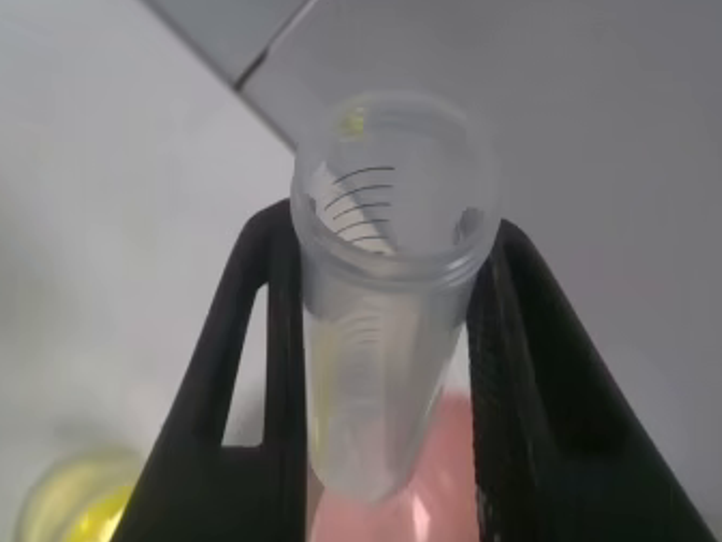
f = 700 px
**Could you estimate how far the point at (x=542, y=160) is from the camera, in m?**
0.299

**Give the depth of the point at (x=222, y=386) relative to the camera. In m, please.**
0.090

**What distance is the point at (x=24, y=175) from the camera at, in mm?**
323

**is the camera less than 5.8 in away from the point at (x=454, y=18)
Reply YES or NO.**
NO

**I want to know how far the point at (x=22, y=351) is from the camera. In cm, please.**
30.9

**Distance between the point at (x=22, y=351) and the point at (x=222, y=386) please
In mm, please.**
259

